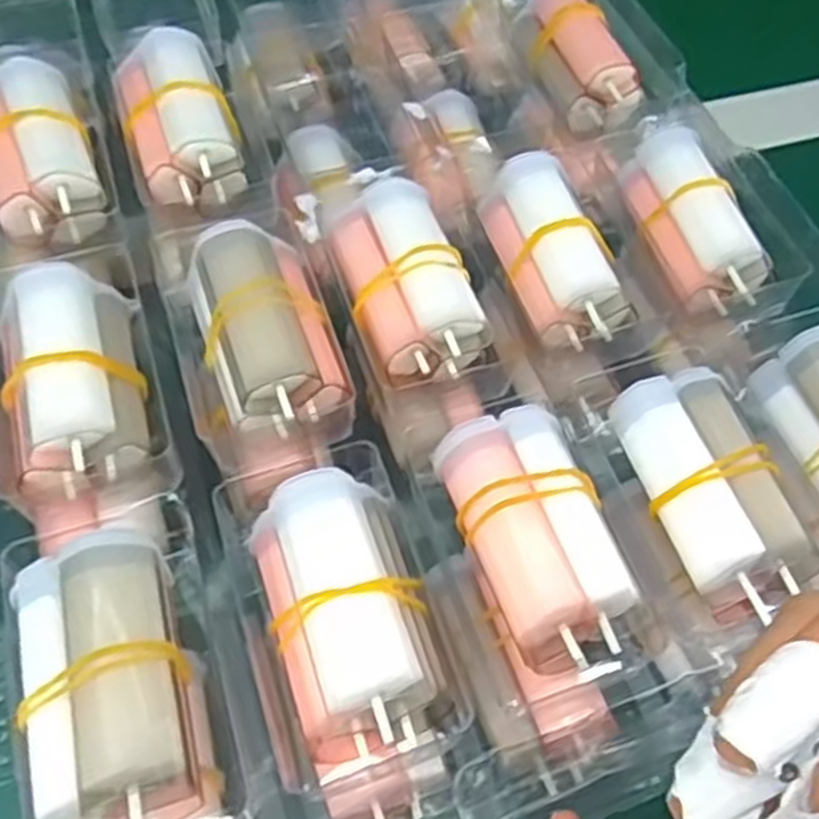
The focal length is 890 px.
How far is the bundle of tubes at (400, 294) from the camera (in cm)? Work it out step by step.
Edge pixels: (366, 185), (456, 376)
Actual size ≈ 6.7 cm
Size in pixels = √((456 − 366)² + (376 − 185)²) = 211 px
Depth = focal length × actual size ÷ size in pixels = 890 × 6.7 ÷ 211 = 28.3 cm
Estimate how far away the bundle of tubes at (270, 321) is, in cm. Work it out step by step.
Edge pixels: (225, 220), (315, 422)
Actual size ≈ 6.7 cm
Size in pixels = √((315 − 225)² + (422 − 220)²) = 221 px
Depth = focal length × actual size ÷ size in pixels = 890 × 6.7 ÷ 221 = 27.0 cm
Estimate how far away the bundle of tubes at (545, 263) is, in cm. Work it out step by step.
Edge pixels: (513, 156), (606, 341)
Actual size ≈ 6.9 cm
Size in pixels = √((606 − 513)² + (341 − 156)²) = 207 px
Depth = focal length × actual size ÷ size in pixels = 890 × 6.9 ÷ 207 = 29.7 cm
